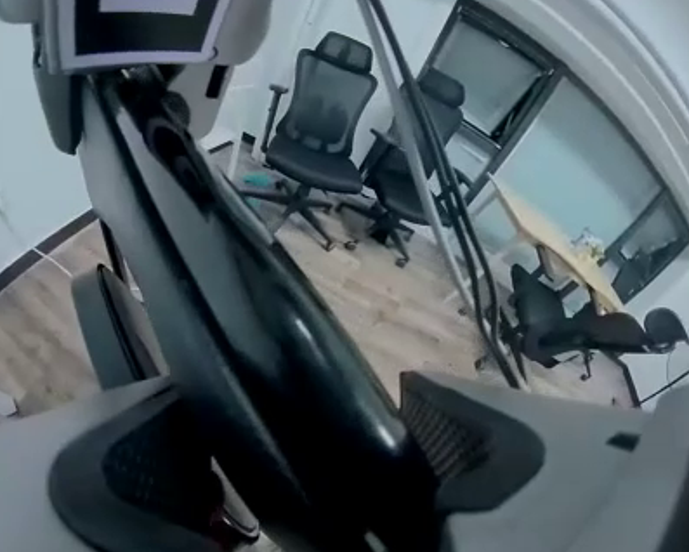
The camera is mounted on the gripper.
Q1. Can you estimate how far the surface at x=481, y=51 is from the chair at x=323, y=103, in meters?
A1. It comes to 1.398 m.

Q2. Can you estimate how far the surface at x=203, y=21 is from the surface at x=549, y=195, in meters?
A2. It comes to 2.763 m.

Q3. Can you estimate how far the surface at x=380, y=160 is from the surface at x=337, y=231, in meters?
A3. It comes to 0.572 m.

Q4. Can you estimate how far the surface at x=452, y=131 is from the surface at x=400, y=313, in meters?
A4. It comes to 1.262 m.

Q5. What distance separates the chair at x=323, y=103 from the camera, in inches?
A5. Close to 53.9 in.

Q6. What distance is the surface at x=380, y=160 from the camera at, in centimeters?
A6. Its depth is about 139.6 cm.

